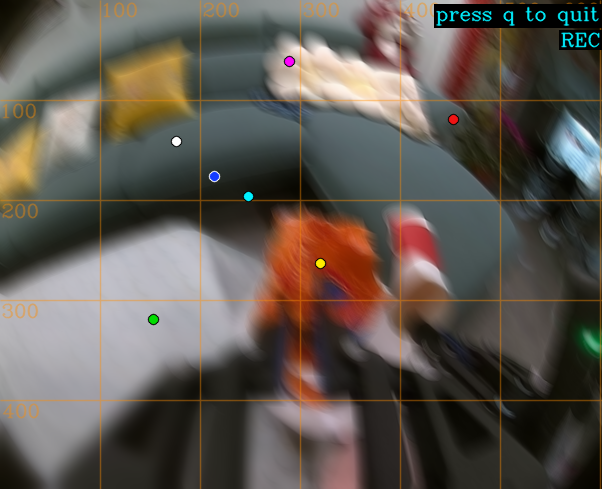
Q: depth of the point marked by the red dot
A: In camera coordinates, the point marked by the red dot has a depth of 97.6 cm.
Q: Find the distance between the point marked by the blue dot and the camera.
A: In camera coordinates, the point marked by the blue dot has a depth of 73.7 cm.
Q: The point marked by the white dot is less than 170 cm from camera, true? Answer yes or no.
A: Yes.
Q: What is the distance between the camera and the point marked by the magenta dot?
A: Along the camera's viewing axis, the point marked by the magenta dot is 94.4 cm out.
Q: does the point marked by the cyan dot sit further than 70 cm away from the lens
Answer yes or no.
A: Yes.
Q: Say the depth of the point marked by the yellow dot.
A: The scene depth at the point marked by the yellow dot is 13.6 cm.
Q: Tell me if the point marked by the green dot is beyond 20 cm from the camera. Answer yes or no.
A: Yes.
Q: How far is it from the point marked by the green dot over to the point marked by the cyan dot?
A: Between the point marked by the green dot and the point marked by the cyan dot, the distance is 89.8 cm.
